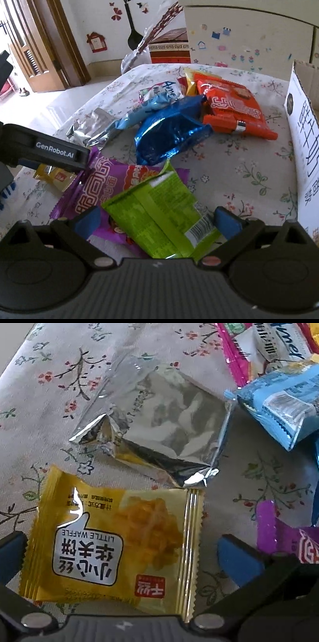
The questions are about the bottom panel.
Set the gripper width for the yellow waffle packet at pixel 110,544: how wide is it?
[A] 3.2 cm
[B] 5.1 cm

B

The yellow waffle packet at pixel 110,544 — real length?
[A] 5.7 cm
[B] 4.0 cm
[C] 2.9 cm
[D] 7.9 cm

D

depth from camera for the yellow waffle packet at pixel 110,544
[A] 8.6 cm
[B] 12.8 cm

B

